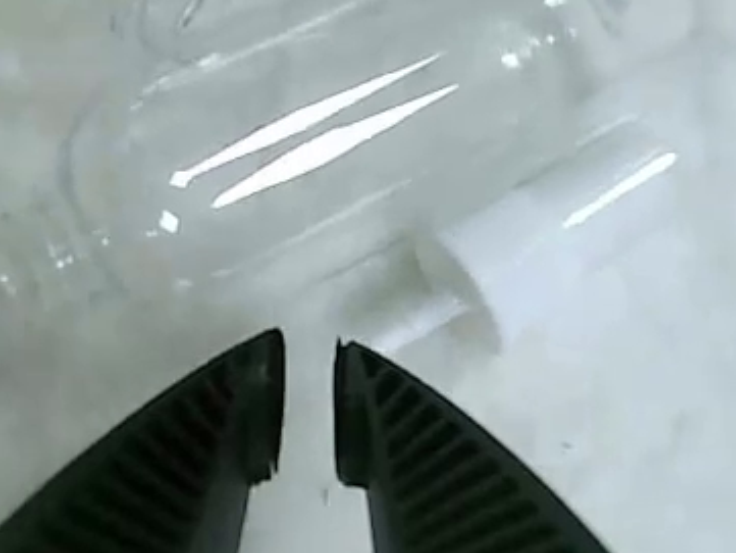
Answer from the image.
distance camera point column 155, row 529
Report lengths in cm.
9.8 centimeters
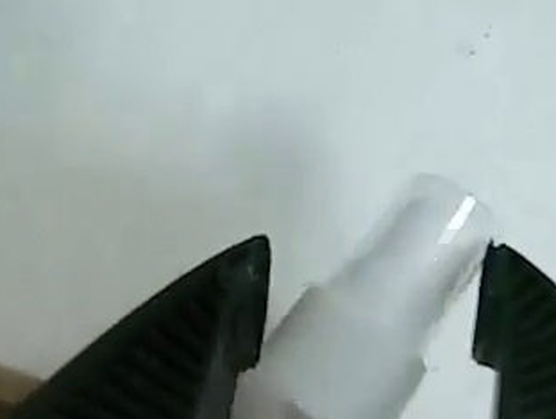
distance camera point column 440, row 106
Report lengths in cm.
19.4 centimeters
